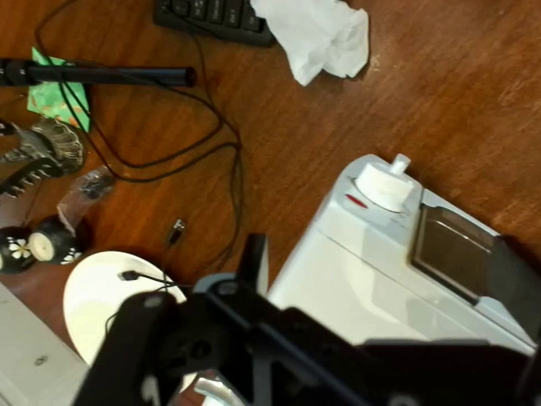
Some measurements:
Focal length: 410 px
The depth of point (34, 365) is 156.3cm.
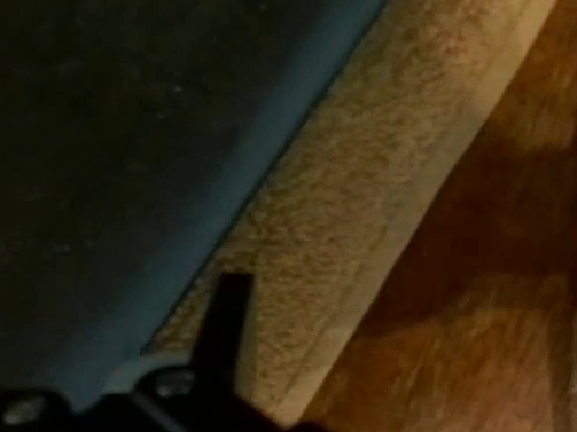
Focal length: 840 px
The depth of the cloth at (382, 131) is 18.5cm.
